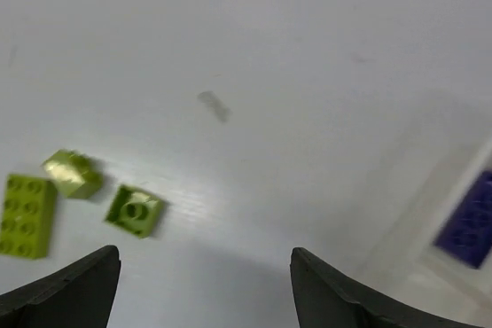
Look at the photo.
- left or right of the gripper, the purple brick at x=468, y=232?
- right
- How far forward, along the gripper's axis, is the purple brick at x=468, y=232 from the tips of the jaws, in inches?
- 2.5 inches
